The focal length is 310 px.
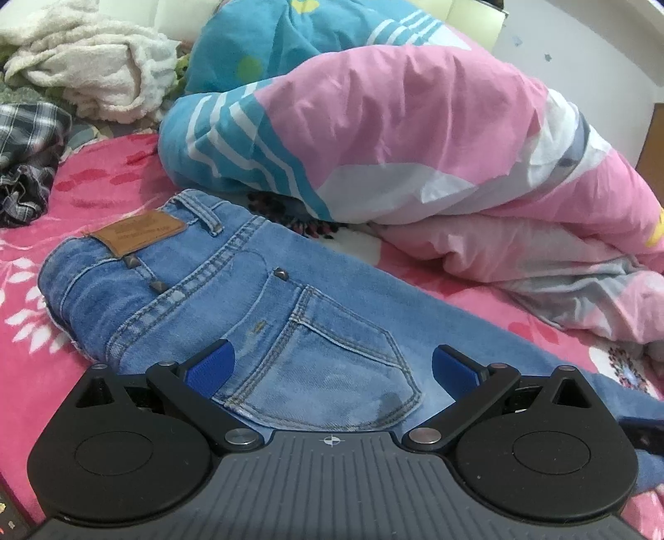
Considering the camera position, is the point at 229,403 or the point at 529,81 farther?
the point at 529,81

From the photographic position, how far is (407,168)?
10.60 inches

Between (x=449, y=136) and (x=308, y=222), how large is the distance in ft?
0.598

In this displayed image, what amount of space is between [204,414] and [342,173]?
0.250 meters

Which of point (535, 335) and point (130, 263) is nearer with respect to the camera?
point (130, 263)

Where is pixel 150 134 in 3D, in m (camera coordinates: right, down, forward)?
(-0.306, -0.238, 0.427)

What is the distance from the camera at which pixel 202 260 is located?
0.191 metres

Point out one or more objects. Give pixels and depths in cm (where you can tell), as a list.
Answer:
- plaid garment (25, 153)
- cream fleece blanket (82, 71)
- pink flowered bedsheet (103, 174): 30.4 cm

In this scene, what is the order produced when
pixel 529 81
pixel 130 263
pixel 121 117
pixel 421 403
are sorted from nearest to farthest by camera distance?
pixel 130 263
pixel 421 403
pixel 529 81
pixel 121 117

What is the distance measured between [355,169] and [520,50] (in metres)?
2.341

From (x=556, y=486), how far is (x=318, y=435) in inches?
2.06

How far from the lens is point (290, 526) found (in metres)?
0.038

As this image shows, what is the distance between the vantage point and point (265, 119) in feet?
0.746

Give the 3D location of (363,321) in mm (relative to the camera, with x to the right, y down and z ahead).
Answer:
(23, 33, 221)

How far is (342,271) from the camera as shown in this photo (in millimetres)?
250

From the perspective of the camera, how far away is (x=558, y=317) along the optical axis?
35.7 cm

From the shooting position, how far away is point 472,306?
314 millimetres

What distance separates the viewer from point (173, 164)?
0.256 meters
